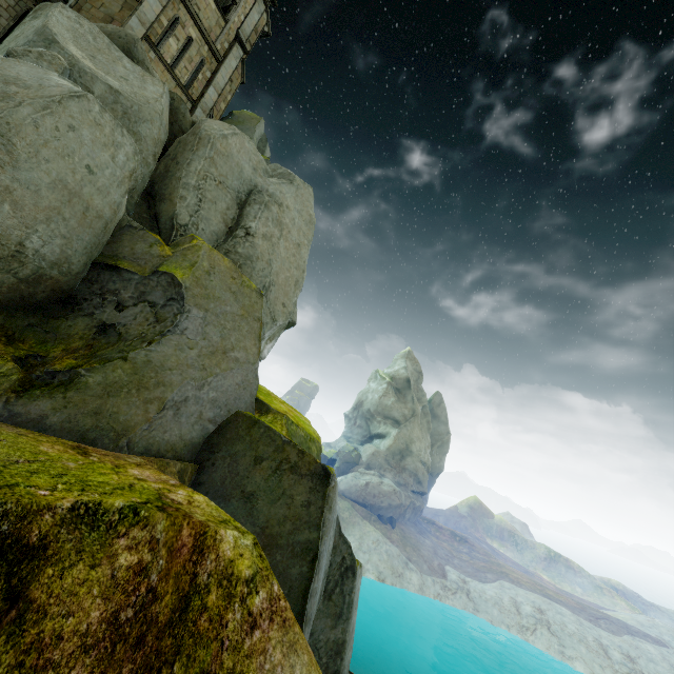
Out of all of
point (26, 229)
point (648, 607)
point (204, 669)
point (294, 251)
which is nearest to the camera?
point (204, 669)

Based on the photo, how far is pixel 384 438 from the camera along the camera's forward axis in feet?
180

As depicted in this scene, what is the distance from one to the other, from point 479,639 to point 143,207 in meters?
44.6

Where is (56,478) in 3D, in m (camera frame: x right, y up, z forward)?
(-3.78, -1.91, 4.54)

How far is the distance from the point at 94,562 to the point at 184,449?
4797mm

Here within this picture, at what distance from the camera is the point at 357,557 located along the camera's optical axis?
37.5 metres

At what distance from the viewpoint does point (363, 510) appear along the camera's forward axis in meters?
44.2

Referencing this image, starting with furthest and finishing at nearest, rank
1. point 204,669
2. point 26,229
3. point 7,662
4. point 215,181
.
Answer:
point 215,181
point 26,229
point 204,669
point 7,662

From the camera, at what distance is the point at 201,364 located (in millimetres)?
9359

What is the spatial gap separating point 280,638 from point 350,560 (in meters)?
6.24

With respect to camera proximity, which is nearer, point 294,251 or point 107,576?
point 107,576

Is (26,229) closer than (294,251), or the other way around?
(26,229)

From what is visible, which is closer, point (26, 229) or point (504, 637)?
point (26, 229)

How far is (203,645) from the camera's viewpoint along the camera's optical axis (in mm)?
4043

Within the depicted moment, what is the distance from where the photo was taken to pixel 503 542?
62094mm

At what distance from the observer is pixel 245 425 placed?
380 inches

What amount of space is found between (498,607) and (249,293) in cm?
4409

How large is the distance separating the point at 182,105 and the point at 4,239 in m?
10.8

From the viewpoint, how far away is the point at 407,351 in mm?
67500

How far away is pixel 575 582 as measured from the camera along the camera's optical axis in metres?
54.3

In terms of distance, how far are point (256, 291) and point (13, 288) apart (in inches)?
249

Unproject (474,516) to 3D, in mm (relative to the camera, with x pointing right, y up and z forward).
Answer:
(26967, -35232, 66125)

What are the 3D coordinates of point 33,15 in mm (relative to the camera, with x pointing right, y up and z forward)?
(-9988, 10576, 11078)
